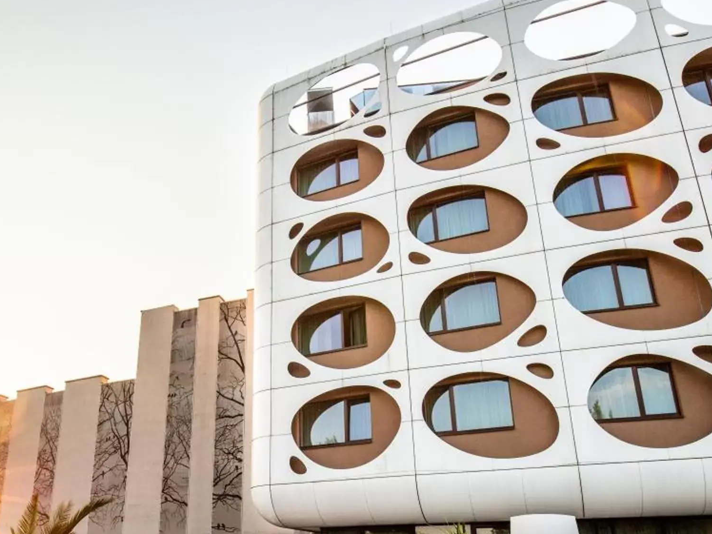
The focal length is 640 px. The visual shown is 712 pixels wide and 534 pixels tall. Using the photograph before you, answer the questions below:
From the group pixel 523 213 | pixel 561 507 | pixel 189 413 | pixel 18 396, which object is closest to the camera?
pixel 561 507

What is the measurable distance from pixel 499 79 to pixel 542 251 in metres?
5.76

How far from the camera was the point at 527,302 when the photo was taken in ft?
57.2

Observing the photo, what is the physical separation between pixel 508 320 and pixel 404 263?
3.21 m

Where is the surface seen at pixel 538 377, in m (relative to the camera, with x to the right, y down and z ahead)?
(4.38, 2.77, 16.33)

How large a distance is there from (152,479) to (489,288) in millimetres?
17373

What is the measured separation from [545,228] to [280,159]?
877 centimetres

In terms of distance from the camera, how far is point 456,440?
1652 cm

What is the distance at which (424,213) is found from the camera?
1975cm

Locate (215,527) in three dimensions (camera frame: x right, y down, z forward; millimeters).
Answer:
(-5708, 10639, 24785)

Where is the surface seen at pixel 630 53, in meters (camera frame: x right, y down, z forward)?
(7.38, -5.75, 19.70)

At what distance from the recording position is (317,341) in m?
19.2

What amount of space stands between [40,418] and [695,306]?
96.9 feet

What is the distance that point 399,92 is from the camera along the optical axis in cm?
2134

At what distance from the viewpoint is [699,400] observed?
52.2ft

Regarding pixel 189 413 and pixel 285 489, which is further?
pixel 189 413

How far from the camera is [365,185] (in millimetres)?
20344

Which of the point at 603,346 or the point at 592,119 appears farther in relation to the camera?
the point at 592,119

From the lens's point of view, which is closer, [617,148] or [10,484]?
[617,148]

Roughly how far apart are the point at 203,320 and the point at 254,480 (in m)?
12.5

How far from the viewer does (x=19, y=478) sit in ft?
100

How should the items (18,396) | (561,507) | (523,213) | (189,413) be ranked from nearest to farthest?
(561,507)
(523,213)
(189,413)
(18,396)

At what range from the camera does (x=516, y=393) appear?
656 inches
